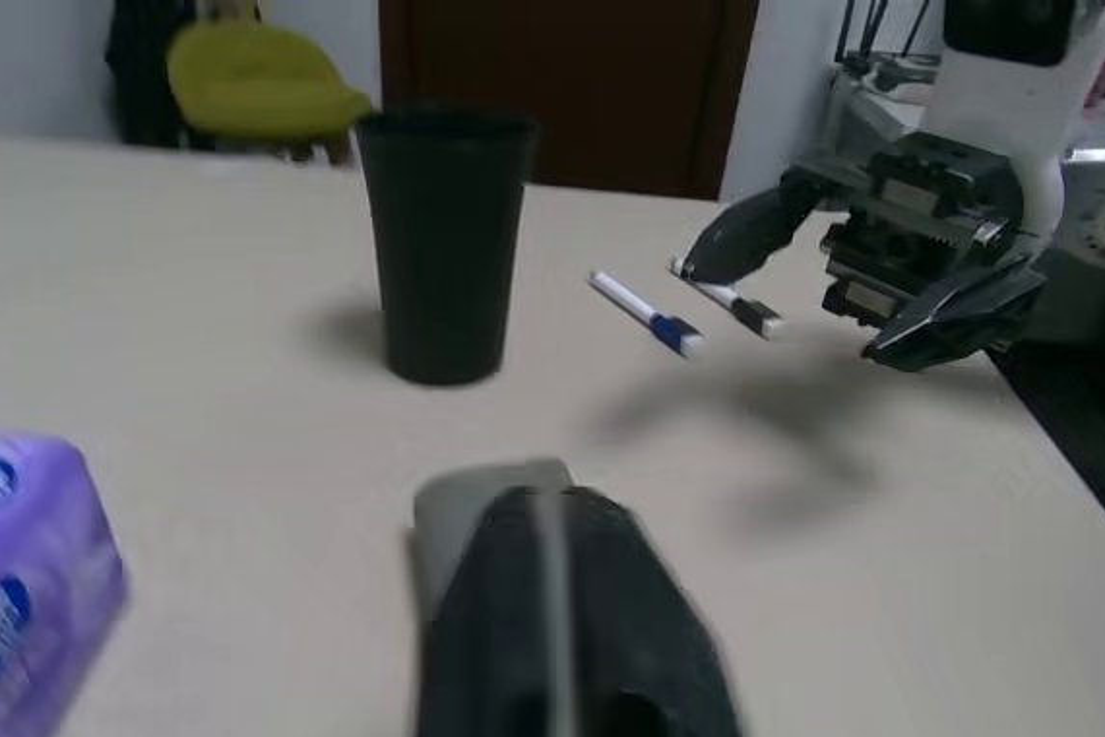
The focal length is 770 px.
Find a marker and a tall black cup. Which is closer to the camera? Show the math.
Marker: at (669, 330), depth ~ 42.2 cm
Tall black cup: at (444, 169), depth ~ 30.5 cm
Depths: 30.5 < 42.2
Answer: tall black cup
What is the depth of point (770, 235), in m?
0.306
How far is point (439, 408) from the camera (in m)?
0.359
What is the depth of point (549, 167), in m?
2.325
